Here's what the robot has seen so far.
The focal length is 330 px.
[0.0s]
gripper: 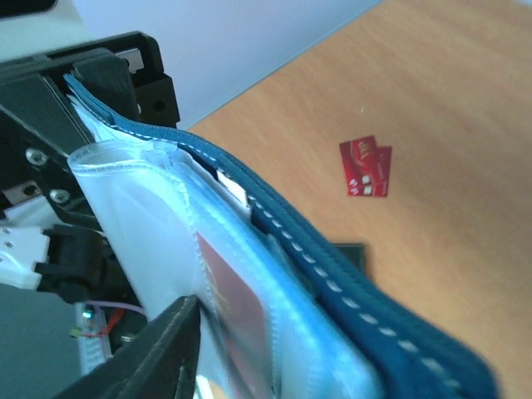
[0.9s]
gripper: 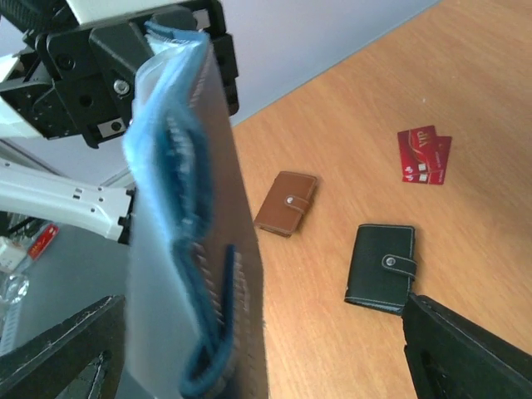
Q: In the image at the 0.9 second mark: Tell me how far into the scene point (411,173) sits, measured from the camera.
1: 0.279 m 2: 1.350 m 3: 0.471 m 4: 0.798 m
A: 3
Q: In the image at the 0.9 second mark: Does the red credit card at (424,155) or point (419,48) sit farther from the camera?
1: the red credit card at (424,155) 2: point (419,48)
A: 2
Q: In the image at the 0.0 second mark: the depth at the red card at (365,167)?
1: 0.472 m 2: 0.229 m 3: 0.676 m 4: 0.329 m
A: 1
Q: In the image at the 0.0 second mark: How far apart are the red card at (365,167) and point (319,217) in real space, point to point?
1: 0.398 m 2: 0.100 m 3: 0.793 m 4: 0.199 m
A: 2
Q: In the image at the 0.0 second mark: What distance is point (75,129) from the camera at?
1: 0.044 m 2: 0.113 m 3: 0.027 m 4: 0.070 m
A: 2
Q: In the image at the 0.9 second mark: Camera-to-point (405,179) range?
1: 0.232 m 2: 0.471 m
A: 2
